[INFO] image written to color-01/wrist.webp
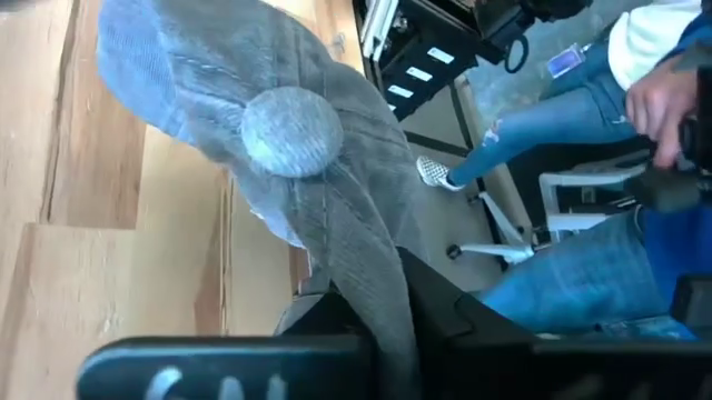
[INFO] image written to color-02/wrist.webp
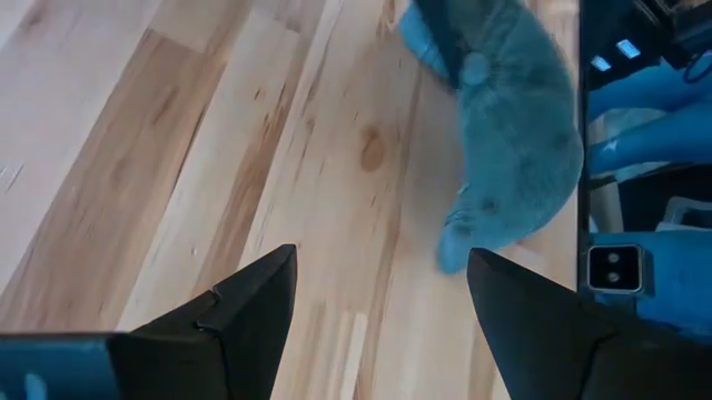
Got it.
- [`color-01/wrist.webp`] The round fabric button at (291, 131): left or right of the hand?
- Left
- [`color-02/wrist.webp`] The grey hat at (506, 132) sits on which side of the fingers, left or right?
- Right
